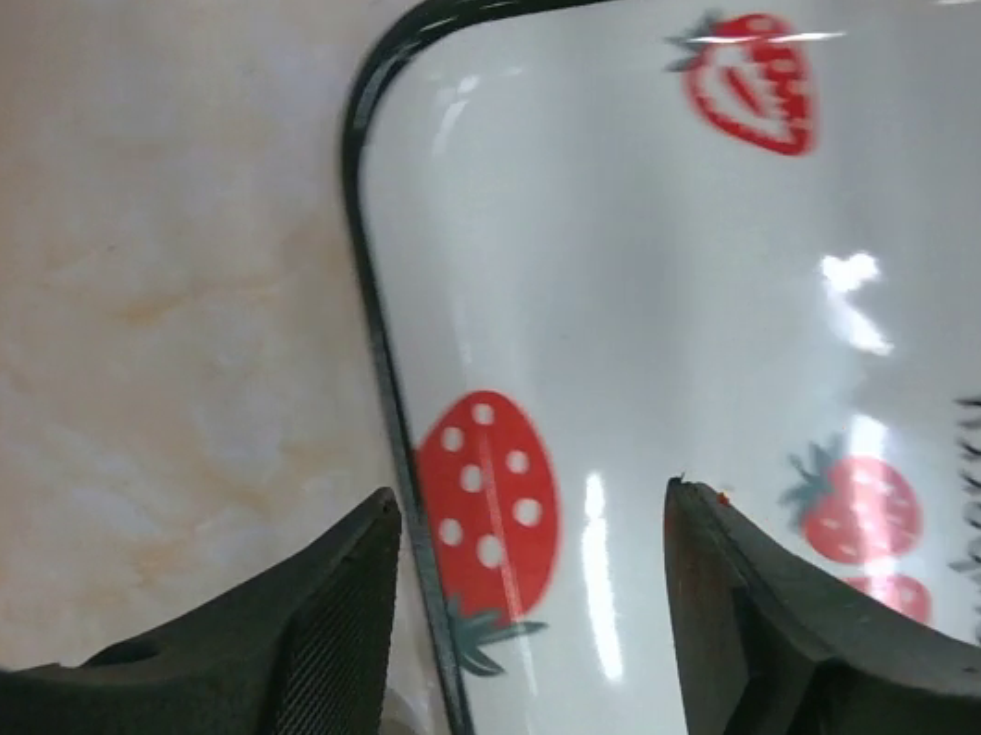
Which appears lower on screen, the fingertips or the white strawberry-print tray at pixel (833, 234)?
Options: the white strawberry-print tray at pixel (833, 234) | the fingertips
the fingertips
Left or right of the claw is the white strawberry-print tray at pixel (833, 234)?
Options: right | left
right
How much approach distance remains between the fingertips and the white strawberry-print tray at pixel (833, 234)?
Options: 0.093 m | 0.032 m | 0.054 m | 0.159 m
0.093 m
